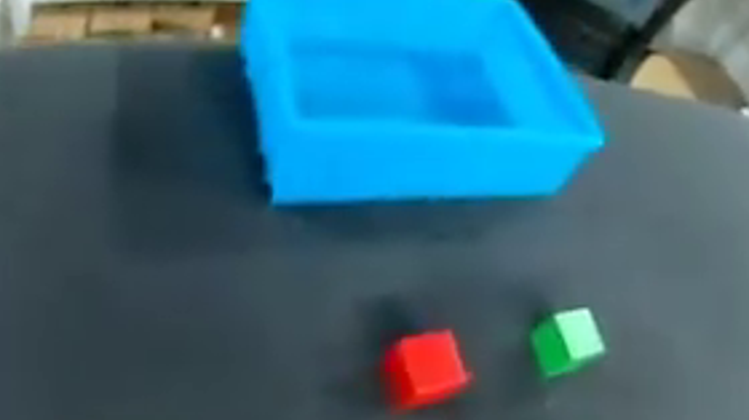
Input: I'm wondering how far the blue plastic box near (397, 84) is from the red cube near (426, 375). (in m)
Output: Around 0.247 m.
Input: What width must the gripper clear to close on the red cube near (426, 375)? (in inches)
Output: Around 1.6 in.
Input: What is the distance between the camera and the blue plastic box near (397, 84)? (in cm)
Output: Around 42.8 cm.
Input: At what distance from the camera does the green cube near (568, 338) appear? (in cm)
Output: Around 31.8 cm.
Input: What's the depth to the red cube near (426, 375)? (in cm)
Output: Around 27.5 cm.
